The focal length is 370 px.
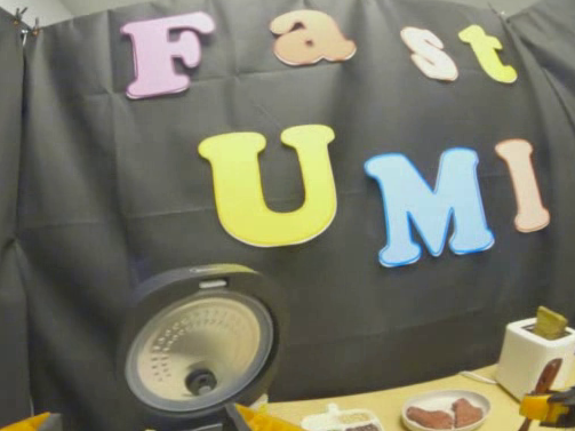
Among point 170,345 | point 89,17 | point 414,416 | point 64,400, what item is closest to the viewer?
point 170,345

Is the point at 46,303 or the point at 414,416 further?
the point at 46,303

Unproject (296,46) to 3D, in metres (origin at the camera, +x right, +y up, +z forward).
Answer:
(0.073, 0.580, 1.028)

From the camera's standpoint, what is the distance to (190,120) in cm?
95.6

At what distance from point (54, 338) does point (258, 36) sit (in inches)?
47.61

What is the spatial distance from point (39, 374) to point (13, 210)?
1.865 feet

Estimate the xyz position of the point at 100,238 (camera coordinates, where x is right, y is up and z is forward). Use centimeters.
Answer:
(-48.5, -6.8, 85.8)

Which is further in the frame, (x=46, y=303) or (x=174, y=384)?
(x=46, y=303)

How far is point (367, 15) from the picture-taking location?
1074 millimetres

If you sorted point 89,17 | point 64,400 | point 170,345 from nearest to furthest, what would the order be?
point 170,345 < point 64,400 < point 89,17

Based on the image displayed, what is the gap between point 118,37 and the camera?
1.003m

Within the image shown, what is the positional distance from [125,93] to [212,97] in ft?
0.872

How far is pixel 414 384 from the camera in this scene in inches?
35.22

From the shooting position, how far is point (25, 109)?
2.934 ft

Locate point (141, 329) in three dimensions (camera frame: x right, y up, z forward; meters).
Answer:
(-0.171, -0.161, 0.400)

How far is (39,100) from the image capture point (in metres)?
0.899

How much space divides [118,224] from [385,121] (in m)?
0.810

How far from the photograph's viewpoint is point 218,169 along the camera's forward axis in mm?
925

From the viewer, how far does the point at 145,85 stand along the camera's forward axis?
0.969 m

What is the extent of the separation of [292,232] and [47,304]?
697 millimetres

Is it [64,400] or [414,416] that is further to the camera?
[64,400]

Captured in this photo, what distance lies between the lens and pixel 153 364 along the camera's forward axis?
0.433 m

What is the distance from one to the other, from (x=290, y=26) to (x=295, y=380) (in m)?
1.163
